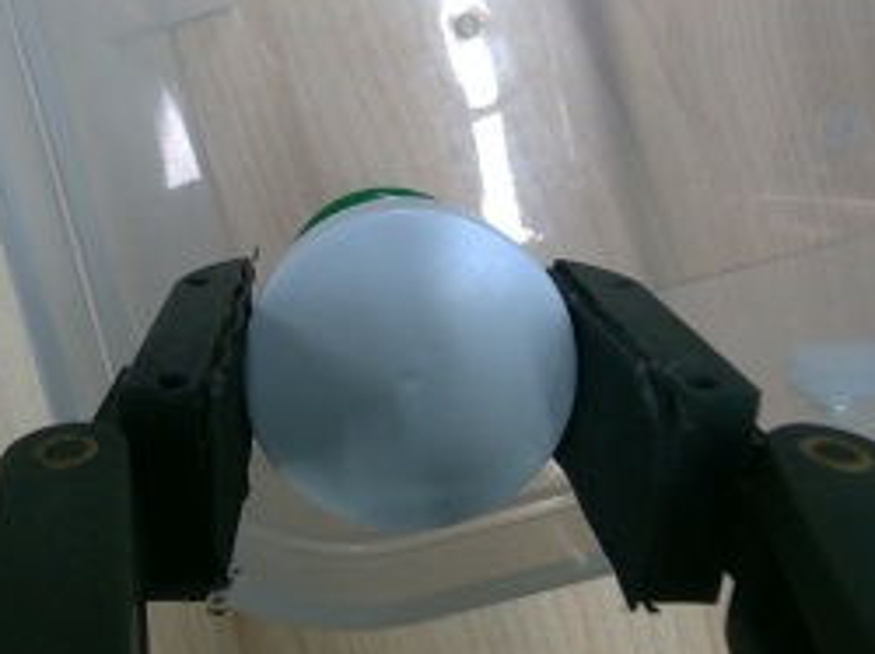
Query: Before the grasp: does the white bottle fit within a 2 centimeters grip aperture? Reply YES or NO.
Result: NO
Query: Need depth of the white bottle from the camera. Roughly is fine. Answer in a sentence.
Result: The distance from the camera to the white bottle is 8 centimeters.
